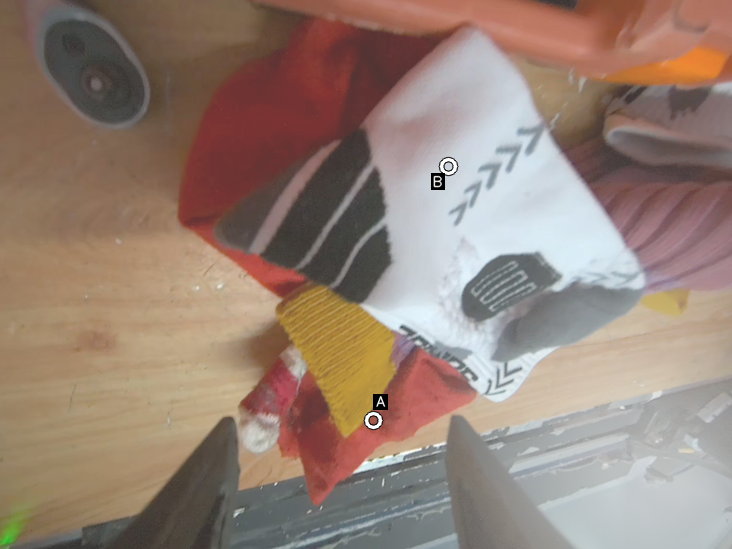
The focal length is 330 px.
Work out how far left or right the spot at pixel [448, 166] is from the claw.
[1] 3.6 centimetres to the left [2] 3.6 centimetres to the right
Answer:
2
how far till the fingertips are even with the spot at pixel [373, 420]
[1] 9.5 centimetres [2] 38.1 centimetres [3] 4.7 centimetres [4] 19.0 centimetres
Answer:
3
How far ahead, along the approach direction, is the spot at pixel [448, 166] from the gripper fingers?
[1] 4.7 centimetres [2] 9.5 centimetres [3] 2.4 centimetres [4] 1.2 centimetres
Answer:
1
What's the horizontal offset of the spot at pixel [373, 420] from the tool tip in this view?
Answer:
1.7 centimetres to the right
